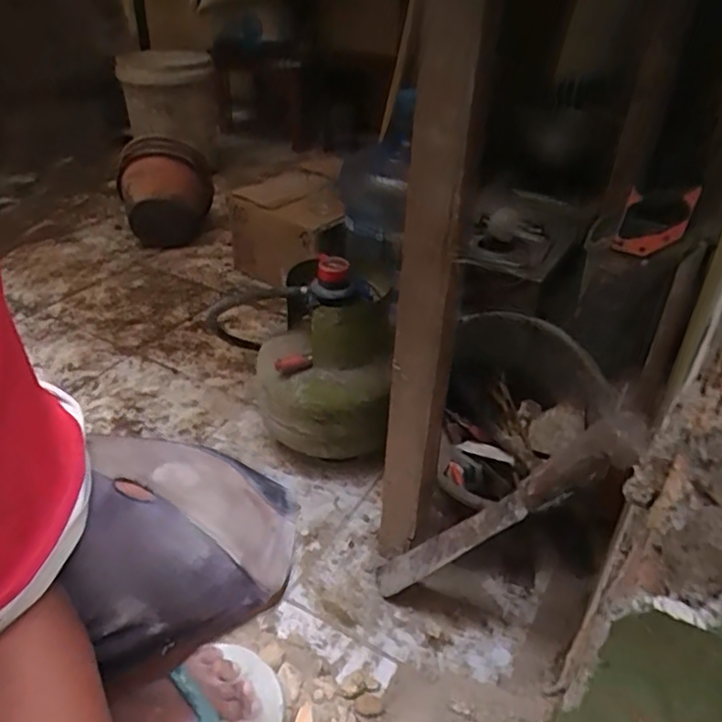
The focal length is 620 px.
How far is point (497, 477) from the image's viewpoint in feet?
2.712

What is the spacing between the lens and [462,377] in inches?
37.54

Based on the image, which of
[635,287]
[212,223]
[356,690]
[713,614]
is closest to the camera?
[713,614]

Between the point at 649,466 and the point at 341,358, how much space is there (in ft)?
1.711

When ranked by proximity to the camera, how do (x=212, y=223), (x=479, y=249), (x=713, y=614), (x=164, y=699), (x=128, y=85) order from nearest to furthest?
(x=713, y=614), (x=164, y=699), (x=479, y=249), (x=212, y=223), (x=128, y=85)

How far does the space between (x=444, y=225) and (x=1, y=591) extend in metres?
0.448

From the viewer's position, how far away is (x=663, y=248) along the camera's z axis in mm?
1113

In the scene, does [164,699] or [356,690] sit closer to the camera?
[164,699]

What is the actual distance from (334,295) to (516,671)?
552 millimetres

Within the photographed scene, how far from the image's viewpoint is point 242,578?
1.191 ft

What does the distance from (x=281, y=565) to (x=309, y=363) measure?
21.80 inches

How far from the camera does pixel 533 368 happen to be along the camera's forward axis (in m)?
0.948

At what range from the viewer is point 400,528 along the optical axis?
2.672ft

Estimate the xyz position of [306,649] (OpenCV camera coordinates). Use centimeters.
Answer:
(-6.7, 35.5, 76.4)

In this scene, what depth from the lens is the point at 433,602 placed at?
842 mm

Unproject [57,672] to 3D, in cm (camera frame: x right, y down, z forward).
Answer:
(-16.4, 16.8, 33.5)

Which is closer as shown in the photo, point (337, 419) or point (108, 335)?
point (337, 419)

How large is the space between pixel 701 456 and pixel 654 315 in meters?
0.936

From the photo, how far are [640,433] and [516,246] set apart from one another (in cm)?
88.8

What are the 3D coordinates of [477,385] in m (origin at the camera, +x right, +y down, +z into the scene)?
(0.178, 0.037, 0.949)

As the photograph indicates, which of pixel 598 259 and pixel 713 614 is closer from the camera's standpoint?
pixel 713 614

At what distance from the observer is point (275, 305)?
1.405m

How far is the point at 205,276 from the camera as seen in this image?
1.536 metres
